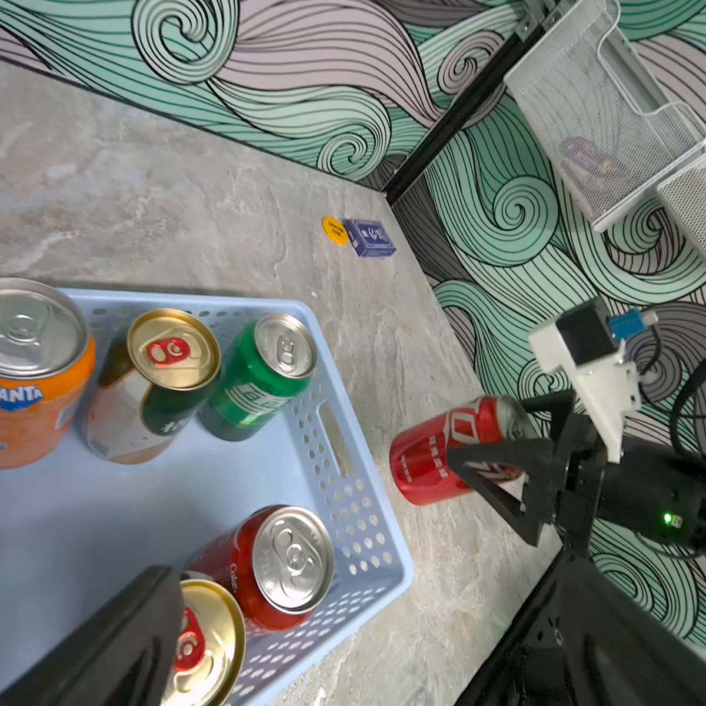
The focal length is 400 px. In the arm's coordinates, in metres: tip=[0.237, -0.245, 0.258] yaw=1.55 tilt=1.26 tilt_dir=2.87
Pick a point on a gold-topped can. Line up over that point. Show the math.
Gold-topped can: pixel (203, 640)
Where the gripper would land: (122, 667)
Gap right in the image ≈ 0.007 m
Gap up in the image ≈ 0.002 m
Image right, in the arm's axes = (cos(yaw), sin(yaw)) = (cos(1.55), sin(1.55)) = (0.021, 1.000)
Image up, in the arm's axes = (-sin(yaw), cos(yaw)) = (-1.000, 0.021)
Move = gap right × image right + gap up × image up = 0.007 × (0.021, 1.000) + 0.002 × (-1.000, 0.021) = (-0.002, 0.007) m
Goal = tip + move = (0.237, -0.245) + (-0.002, 0.007) = (0.235, -0.238) m
Distance to move = √((-0.002)² + 0.007²) = 0.007 m
Lined up before moving (within 0.02 m)? 0.007 < 0.02, so yes
